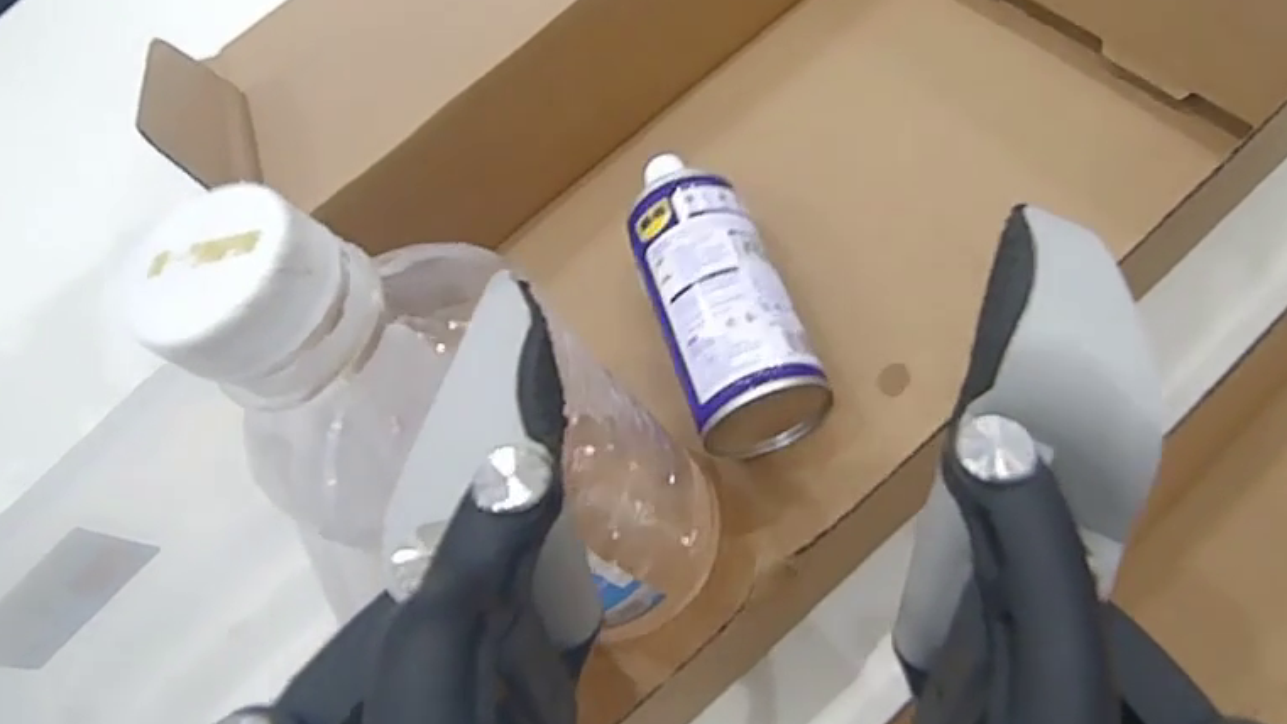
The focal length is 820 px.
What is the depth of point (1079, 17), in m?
0.31
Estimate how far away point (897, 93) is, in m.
0.33
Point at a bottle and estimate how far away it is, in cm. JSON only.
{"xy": [330, 344], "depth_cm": 12.9}
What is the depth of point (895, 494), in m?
0.21
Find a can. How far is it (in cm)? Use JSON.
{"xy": [744, 362], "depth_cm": 24.5}
